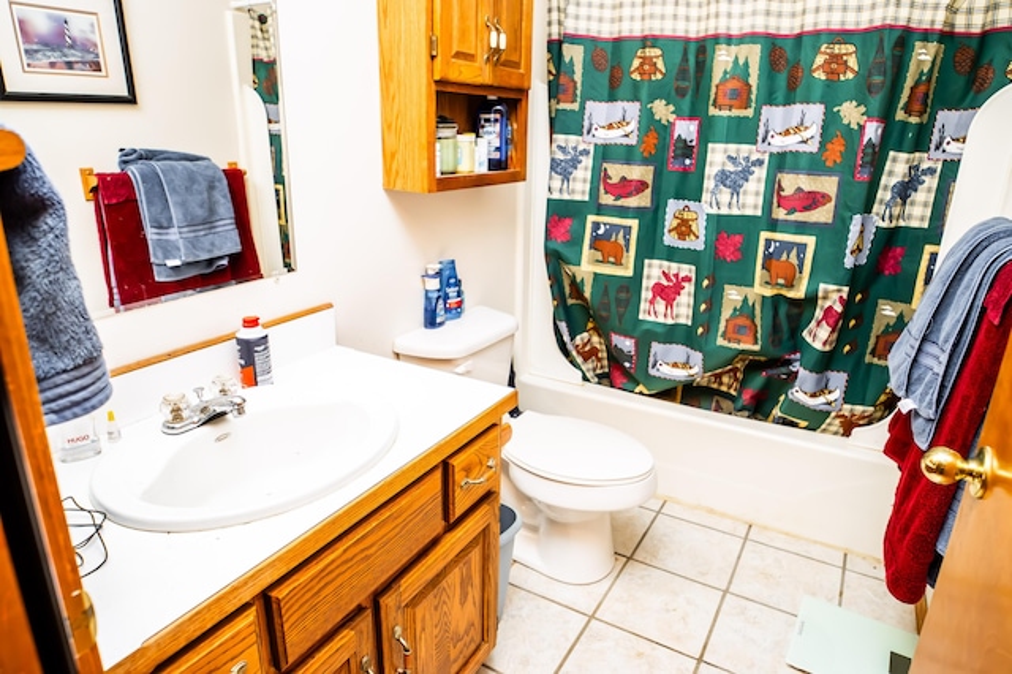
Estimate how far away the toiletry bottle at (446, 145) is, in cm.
172.0
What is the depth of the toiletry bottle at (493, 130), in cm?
188.2
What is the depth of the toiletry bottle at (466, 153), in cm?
177.4
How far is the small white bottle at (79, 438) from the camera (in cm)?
107.1
